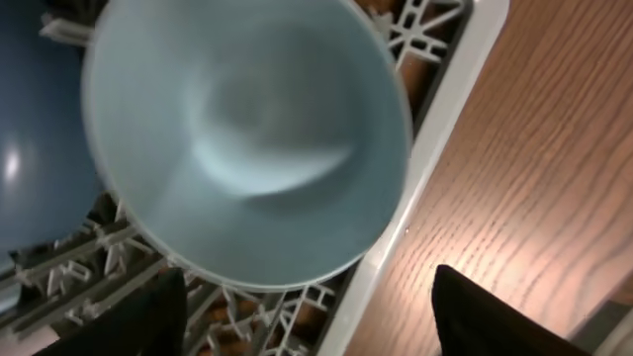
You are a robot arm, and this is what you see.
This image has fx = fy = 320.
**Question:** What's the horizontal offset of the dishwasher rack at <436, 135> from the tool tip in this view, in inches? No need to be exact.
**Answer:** I'd say 3 in right.

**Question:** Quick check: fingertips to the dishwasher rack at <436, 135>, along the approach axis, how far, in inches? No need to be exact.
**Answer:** Approximately 5 in.

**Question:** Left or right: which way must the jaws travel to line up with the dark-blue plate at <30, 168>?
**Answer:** Left, as far as I can tell.

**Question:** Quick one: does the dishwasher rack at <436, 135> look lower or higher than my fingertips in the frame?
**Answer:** In the frame, the dishwasher rack at <436, 135> appears higher than the fingertips.

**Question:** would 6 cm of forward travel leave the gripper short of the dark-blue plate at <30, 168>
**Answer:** yes

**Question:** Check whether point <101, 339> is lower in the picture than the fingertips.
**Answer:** Yes.

